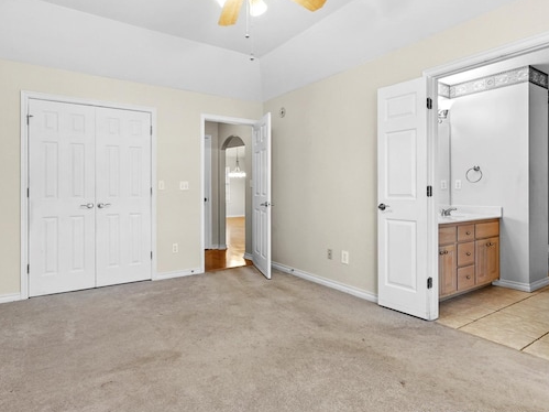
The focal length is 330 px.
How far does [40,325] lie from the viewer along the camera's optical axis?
2.69 meters

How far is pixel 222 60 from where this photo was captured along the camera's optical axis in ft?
13.4

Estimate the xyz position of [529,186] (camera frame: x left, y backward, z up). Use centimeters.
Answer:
(-299, -400, 23)

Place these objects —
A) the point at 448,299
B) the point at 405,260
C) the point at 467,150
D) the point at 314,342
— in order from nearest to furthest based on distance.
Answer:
the point at 314,342, the point at 405,260, the point at 448,299, the point at 467,150

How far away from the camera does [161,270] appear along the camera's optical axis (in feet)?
13.6

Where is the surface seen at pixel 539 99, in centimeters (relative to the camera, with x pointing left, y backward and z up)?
(-314, -401, 127)

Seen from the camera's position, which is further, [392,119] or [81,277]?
[81,277]

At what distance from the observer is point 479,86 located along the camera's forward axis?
4243 millimetres

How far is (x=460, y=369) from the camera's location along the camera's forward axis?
2125 mm

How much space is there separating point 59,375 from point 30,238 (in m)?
1.98

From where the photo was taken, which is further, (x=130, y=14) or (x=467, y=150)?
(x=467, y=150)

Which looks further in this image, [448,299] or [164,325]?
[448,299]

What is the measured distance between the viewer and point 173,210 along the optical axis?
423 centimetres

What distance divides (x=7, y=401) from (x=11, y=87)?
9.69ft

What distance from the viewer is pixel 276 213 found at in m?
4.74

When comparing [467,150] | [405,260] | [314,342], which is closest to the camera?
[314,342]

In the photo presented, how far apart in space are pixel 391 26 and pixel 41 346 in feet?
12.5

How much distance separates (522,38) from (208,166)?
4798 mm

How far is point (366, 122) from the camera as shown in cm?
341

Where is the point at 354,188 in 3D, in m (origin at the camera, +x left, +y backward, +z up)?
(-0.86, -3.58, 0.19)

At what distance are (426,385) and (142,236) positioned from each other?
3.32 meters

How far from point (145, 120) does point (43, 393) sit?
10.0ft

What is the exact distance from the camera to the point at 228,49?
3991 mm
